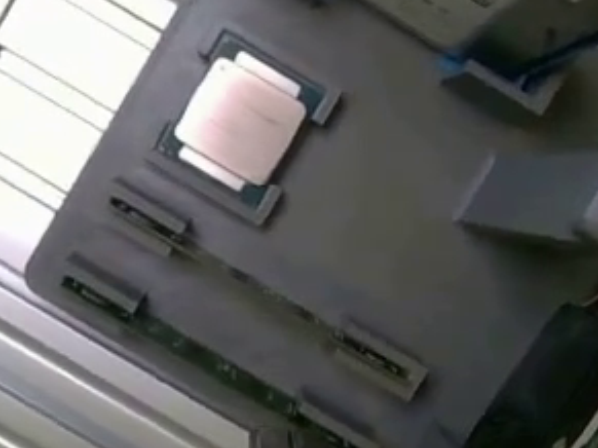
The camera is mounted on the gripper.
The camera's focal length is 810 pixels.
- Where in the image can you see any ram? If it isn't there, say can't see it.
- 225,366
